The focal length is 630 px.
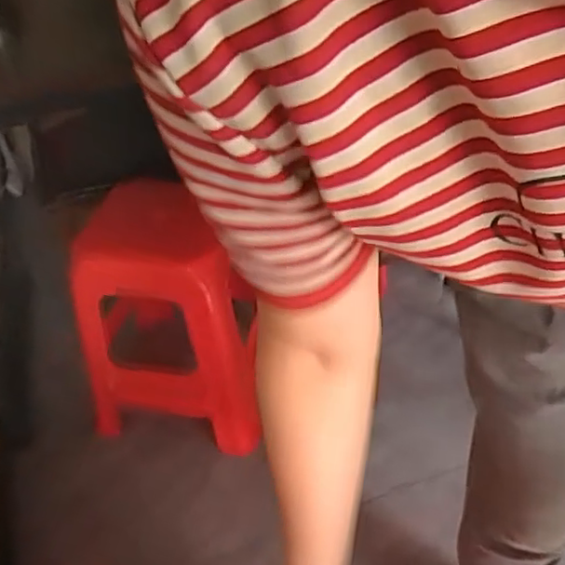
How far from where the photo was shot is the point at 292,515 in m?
0.46

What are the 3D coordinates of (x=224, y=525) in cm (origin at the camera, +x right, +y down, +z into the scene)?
(-10.7, 45.0, 119.0)

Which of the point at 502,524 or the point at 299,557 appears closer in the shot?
the point at 299,557

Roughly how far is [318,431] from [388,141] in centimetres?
26.5

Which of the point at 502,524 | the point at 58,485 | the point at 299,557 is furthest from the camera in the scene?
the point at 58,485

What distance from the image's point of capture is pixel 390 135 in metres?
0.23

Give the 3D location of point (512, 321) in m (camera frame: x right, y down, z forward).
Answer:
(0.189, 0.032, 0.519)

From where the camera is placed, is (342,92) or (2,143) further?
(2,143)

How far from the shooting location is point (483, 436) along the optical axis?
642mm

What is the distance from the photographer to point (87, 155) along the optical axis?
142.5cm

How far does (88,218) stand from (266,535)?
672 mm

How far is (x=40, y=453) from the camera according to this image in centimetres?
129.1

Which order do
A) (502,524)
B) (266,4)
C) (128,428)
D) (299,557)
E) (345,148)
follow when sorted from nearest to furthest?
(266,4)
(345,148)
(299,557)
(502,524)
(128,428)

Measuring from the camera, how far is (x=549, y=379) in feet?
1.73

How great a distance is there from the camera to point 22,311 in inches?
59.25

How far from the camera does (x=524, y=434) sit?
586 millimetres

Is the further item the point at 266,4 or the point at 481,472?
the point at 481,472

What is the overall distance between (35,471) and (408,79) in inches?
49.14

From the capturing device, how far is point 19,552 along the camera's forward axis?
44.93 inches

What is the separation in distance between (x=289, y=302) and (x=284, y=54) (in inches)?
6.44

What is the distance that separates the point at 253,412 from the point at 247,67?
3.464 feet

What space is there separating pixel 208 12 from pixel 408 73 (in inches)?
2.82

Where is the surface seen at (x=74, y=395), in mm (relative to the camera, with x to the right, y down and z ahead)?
(-473, 256, 1455)
